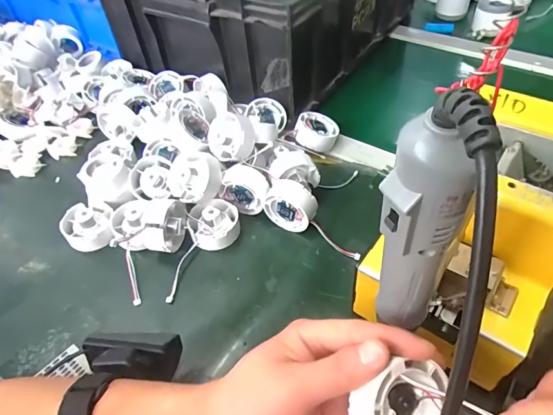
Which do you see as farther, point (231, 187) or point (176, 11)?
point (176, 11)

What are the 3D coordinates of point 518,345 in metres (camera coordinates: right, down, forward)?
(0.158, 0.090, 0.257)

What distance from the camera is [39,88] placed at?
61.1cm

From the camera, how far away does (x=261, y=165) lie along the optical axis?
477 millimetres

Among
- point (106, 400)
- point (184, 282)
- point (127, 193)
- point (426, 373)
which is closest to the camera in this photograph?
point (426, 373)

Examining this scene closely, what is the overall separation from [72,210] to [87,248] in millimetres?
46

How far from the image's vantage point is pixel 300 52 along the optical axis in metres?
0.490

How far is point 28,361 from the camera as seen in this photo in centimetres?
36.0

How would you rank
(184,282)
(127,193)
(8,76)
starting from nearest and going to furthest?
(184,282) → (127,193) → (8,76)

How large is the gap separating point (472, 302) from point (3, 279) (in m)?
0.478

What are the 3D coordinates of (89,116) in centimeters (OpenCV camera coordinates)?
(-27.6, -13.4, 59.0)

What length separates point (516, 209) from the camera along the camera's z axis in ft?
0.824

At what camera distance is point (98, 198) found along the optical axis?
0.463 meters

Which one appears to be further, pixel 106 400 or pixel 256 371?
pixel 106 400

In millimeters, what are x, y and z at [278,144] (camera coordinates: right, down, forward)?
(2, -79, 493)

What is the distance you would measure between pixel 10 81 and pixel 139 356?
1.761ft

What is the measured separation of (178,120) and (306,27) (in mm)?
190

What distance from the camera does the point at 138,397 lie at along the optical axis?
0.253m

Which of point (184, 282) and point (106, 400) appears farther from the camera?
point (184, 282)

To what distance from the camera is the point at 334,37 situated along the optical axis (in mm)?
566

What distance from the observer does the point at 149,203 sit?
0.440 metres

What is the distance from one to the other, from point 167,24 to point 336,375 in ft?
1.749

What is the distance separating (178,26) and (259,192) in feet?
1.037
